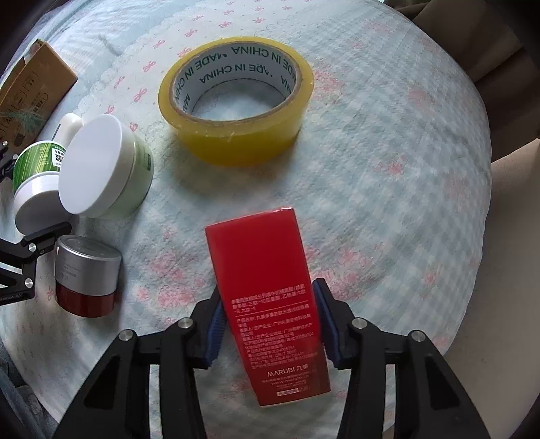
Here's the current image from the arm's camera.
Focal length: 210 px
I need the depth offset of pixel 315,197 relative to pixel 291,304, please. Use millimetres. Reply in plain English.
The difference in camera distance, pixel 315,197 minus pixel 291,304, is 43 millimetres.
Give the depth of pixel 110,226 relative to the camera. Use millimetres. Reply in plain English.
Measured from the camera, pixel 110,226 is 122 millimetres away.
So how far away from us is pixel 351,150 in this picture? Use millimetres. Reply in plain English.
Relative to the camera, pixel 351,150 sits at a depth of 133 millimetres.
How far is pixel 200,226 from me, looking through this camera? Use millimetres. Reply in plain English.
Looking through the camera, pixel 200,226 is about 124 millimetres away.
Say whether pixel 388,87 is located less than 67 millimetres from the camera that shot this. Return a boolean.
False
I want to know how far pixel 350,185 is from the camera. Use millimetres. Reply in plain English.
From the viewpoint of this photo, pixel 350,185 is 130 millimetres away.
